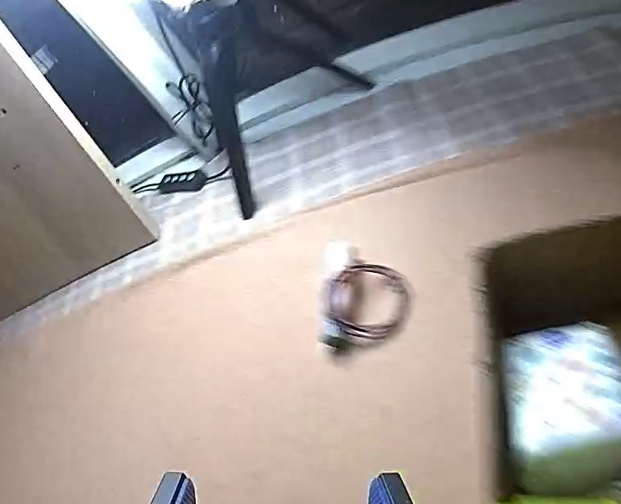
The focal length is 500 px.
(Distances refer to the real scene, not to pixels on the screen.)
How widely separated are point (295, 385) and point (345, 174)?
198 mm

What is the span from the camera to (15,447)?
0.41 meters

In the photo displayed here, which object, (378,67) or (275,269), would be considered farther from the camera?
(378,67)

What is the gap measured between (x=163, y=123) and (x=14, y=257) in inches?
9.65

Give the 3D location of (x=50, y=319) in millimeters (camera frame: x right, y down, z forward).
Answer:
(-303, 68, 522)

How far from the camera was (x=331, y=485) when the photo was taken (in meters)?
0.25

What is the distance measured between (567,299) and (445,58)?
330mm

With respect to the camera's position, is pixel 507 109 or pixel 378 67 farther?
pixel 378 67

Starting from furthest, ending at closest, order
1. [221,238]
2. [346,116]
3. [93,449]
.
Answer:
[346,116] → [221,238] → [93,449]

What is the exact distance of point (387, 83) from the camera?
497 millimetres

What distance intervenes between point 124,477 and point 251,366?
130 millimetres

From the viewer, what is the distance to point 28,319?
55.5cm

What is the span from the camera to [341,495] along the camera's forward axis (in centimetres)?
24.6

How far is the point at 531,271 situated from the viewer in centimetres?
23.6

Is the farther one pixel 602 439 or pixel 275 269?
pixel 275 269

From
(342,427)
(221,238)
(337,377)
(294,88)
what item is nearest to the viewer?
(342,427)

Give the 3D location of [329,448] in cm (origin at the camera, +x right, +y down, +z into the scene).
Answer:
(1.2, 11.1, 26.8)

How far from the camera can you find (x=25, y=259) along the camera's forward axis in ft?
1.76

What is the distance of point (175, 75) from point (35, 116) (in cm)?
14.9

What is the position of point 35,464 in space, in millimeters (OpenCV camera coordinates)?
(-254, 186, 376)

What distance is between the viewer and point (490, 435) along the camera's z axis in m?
0.19

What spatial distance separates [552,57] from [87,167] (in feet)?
1.51

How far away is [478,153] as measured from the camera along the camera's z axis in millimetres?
368
